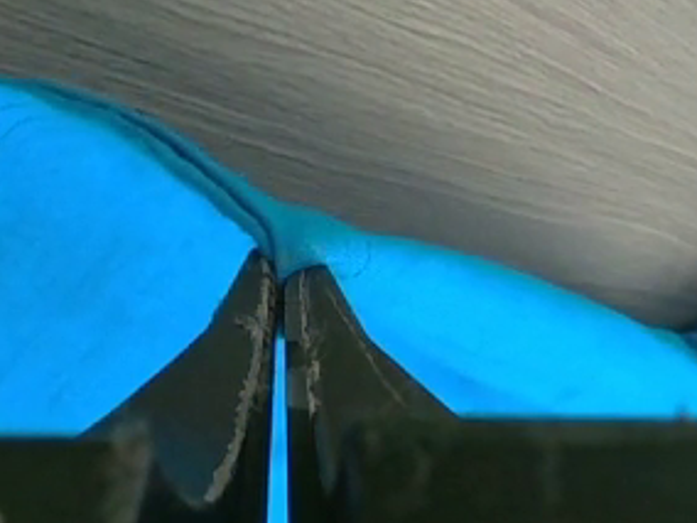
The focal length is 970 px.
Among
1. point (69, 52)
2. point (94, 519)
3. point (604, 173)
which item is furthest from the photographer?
point (604, 173)

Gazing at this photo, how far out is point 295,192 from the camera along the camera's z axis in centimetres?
31.1

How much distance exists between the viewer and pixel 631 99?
0.44 m

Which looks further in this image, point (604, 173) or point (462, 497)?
point (604, 173)

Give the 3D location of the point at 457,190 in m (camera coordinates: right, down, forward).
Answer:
(0.042, -0.028, 0.374)

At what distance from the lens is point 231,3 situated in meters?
0.26

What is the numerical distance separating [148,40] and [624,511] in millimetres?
230

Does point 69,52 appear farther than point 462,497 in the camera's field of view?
Yes

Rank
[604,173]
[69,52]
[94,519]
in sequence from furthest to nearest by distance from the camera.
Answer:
[604,173] > [69,52] > [94,519]

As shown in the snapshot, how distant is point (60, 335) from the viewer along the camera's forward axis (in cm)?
25.4

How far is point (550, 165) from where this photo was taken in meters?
0.41

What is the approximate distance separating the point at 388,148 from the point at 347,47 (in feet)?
0.15

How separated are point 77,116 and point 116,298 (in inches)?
1.99

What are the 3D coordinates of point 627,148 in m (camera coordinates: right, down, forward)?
(0.131, -0.054, 0.456)

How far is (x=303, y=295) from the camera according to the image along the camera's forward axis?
0.394 feet

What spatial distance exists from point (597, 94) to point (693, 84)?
0.09 metres

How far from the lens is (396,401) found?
0.09 metres

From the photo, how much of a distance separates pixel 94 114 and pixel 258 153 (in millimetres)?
65

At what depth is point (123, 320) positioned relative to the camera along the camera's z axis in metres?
0.26

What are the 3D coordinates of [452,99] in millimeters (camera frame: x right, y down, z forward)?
(38, -59, 347)

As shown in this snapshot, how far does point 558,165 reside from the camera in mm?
419

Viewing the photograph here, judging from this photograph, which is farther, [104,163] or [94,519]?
[104,163]

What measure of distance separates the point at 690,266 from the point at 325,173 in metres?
0.33
